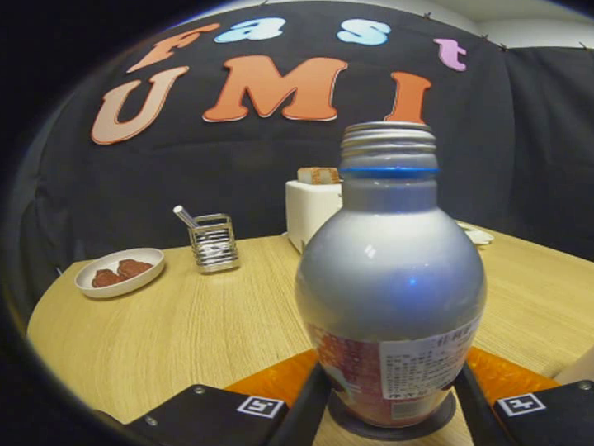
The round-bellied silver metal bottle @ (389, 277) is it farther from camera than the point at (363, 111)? no
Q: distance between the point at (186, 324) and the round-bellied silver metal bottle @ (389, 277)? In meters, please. 0.265 meters
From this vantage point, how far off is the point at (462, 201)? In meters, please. 0.611 meters
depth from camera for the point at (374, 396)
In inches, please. 3.3 inches
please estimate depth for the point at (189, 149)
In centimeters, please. 54.5 centimeters
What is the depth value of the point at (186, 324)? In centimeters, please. 26.0 centimeters
